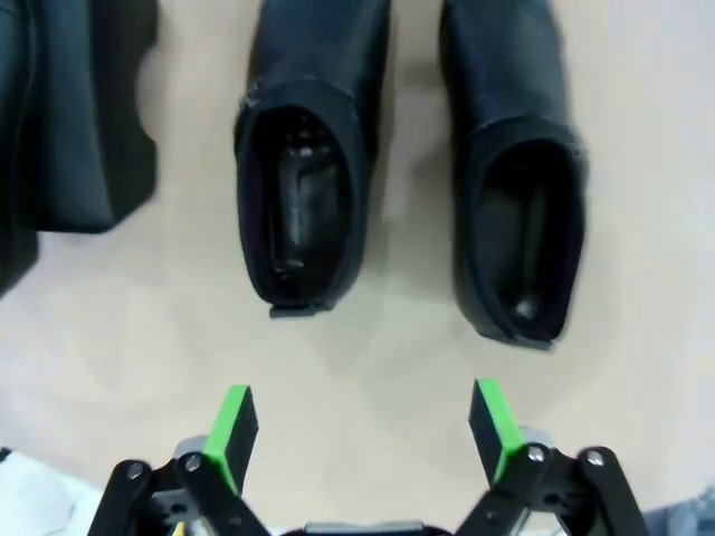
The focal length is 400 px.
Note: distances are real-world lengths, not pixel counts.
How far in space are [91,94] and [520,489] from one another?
279 mm

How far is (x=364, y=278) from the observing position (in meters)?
0.30

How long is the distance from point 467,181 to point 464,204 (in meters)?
0.01

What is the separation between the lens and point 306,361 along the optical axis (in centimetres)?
32.2

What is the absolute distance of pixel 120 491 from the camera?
77mm

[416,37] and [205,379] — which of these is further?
[205,379]

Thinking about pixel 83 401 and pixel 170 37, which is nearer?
pixel 170 37

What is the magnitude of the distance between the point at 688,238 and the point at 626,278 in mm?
76

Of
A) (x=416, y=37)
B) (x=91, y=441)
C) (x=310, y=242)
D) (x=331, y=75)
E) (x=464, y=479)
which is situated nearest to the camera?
(x=331, y=75)

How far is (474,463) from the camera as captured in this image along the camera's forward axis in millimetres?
344

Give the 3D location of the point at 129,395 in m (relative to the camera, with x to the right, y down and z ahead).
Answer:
(-0.230, 0.124, 0.355)

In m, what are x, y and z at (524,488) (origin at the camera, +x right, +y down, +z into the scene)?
(0.040, 0.051, 0.080)

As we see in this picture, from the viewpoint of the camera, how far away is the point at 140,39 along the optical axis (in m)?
0.23

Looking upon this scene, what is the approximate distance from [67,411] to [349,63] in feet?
1.56

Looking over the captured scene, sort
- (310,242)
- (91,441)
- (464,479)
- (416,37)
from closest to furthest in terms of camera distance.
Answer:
(310,242), (416,37), (464,479), (91,441)

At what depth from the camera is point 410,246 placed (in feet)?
0.95

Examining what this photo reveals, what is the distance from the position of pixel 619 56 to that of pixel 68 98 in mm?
388

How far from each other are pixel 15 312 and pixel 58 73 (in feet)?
1.01

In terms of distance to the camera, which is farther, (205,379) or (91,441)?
(91,441)

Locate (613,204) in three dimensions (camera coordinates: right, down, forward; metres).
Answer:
(0.198, -0.052, 0.265)

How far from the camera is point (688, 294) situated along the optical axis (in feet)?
0.91

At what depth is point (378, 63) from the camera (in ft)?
0.70

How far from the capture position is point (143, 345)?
0.33m
